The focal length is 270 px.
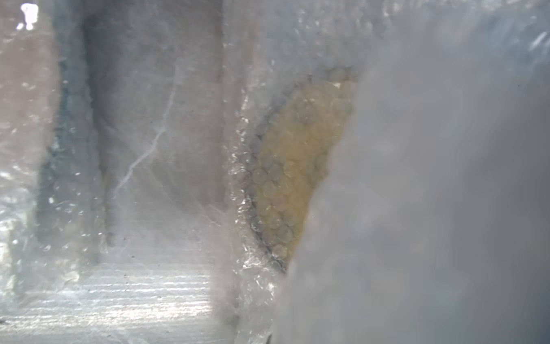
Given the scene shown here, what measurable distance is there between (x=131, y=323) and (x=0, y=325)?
6.8 centimetres

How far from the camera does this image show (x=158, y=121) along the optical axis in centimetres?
17.9

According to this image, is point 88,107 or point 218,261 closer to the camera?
point 88,107

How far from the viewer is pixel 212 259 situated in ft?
0.620

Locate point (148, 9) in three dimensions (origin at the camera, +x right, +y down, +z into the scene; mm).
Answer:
(-76, -91, 176)

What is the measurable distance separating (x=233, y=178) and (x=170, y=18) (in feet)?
0.328

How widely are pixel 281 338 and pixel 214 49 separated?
18.5 cm

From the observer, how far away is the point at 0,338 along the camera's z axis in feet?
0.519

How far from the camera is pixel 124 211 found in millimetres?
174

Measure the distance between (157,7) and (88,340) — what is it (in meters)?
0.198

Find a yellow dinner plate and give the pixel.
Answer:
[295, 166]

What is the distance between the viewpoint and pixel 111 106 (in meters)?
0.171

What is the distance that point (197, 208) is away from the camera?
18.6 cm

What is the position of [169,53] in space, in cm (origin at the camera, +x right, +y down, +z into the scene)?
(-6.5, -6.8, 18.0)

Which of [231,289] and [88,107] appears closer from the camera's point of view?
[88,107]

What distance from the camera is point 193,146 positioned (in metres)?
0.184

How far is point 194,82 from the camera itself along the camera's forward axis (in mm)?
183
